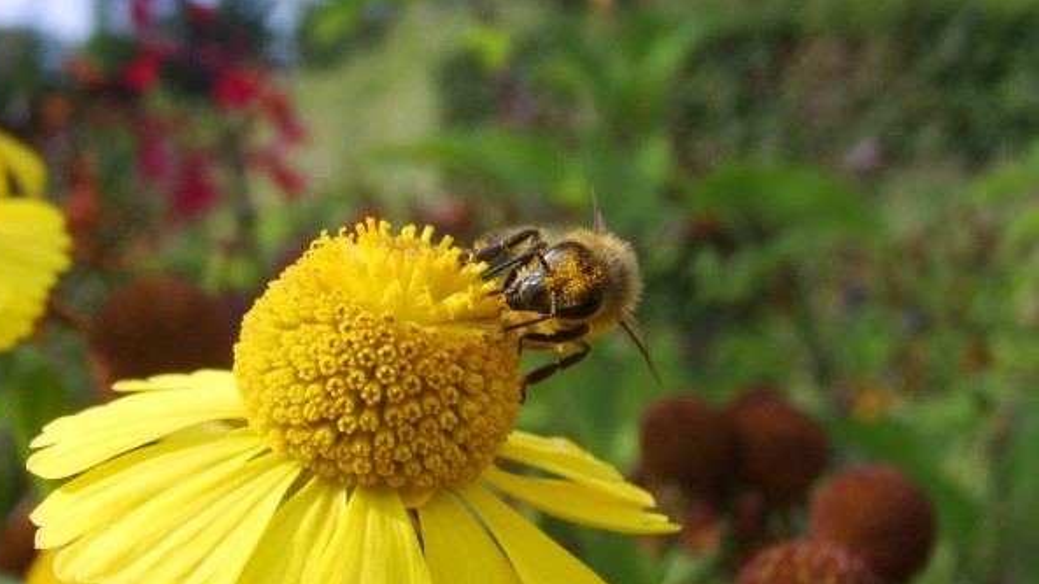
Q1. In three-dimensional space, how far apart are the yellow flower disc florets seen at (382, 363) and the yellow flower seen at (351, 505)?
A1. 0.9 centimeters

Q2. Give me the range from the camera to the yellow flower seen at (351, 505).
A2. Somewhere near 12.1 centimeters.

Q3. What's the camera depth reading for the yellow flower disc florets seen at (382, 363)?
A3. The depth is 12.3 centimeters.

